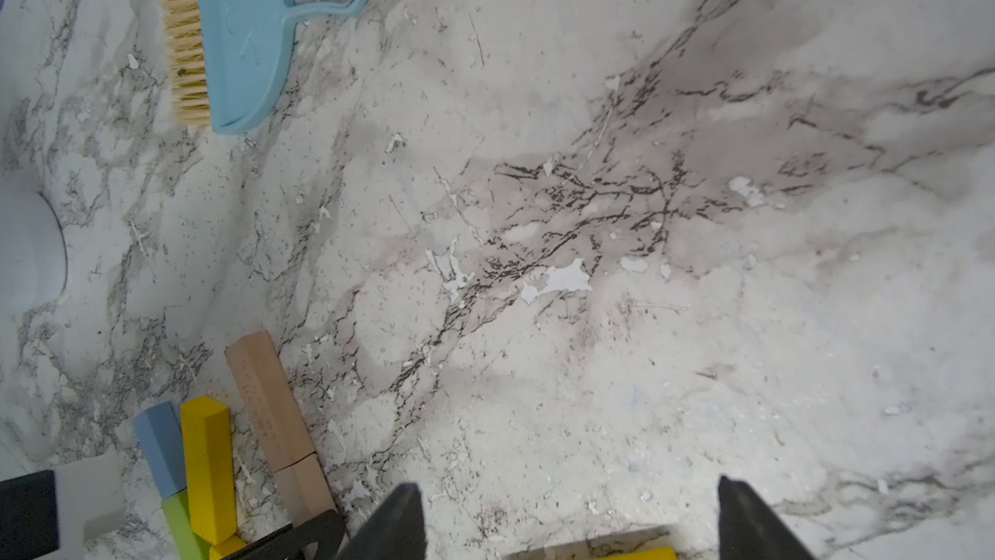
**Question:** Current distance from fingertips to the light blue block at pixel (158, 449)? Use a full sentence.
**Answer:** The light blue block at pixel (158, 449) is located 0.380 meters from the end effector's fingertips.

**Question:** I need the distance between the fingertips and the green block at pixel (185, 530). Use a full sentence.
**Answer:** From the end effector fingertips to the green block at pixel (185, 530) it is 0.380 meters.

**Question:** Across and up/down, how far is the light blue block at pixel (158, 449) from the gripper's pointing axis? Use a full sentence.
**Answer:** To line the gripper up with the light blue block at pixel (158, 449) in its own frame, it should move 0.291 meters left and 0.177 meters down.

